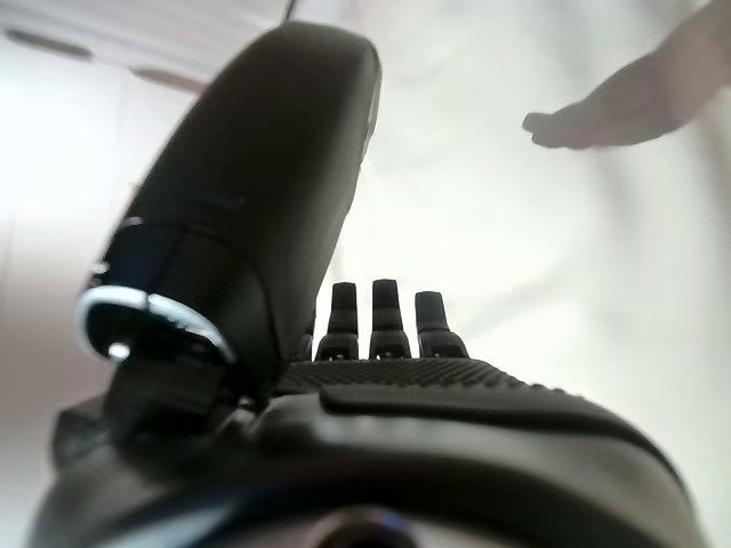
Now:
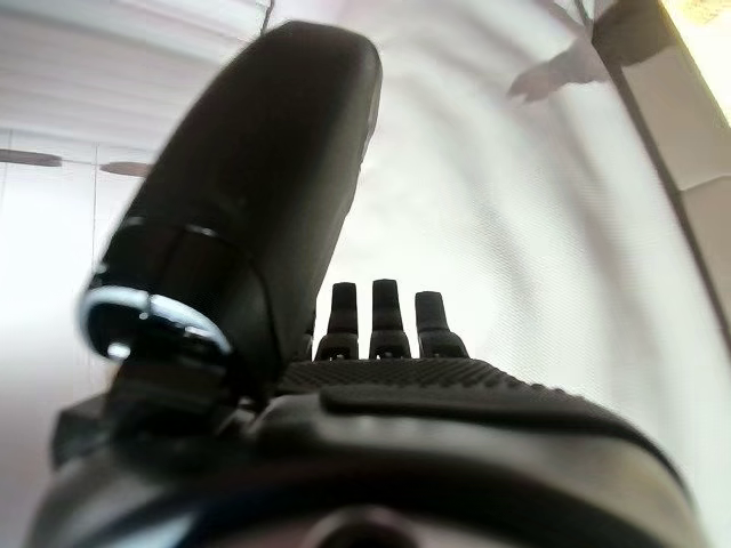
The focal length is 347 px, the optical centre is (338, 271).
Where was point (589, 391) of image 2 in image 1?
[700, 341]
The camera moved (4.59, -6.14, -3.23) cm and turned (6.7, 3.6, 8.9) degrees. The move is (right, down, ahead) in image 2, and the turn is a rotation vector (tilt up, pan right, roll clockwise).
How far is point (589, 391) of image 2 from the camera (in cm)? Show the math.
In image 1: (700, 341)
Lens distortion: small
With the camera's turn undone = (700, 341) rotated by (-6.7, -3.6, -8.9) degrees = (673, 325)
Disparity in x = 673 − 589 = 84 px
Pixels from centre = 673 − 338 = 335 px
Depth = (focal length × move right − pixels from centre × move ahead) / disparity = (347 × 4.59 − 335 × (-3.23)) / 84 = (1592.73 − (-1082.05)) / 84 = 2674.78 / 84 = 31.8 cm
